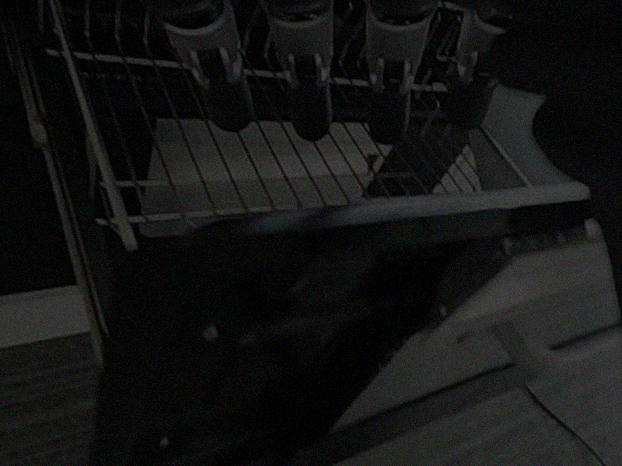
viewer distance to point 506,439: 86.2 centimetres
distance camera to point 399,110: 17.7 centimetres
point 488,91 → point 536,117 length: 11.4 centimetres
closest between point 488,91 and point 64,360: point 488,91
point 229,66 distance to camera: 15.6 centimetres
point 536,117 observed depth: 6.8 centimetres
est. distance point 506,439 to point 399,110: 84.2 centimetres
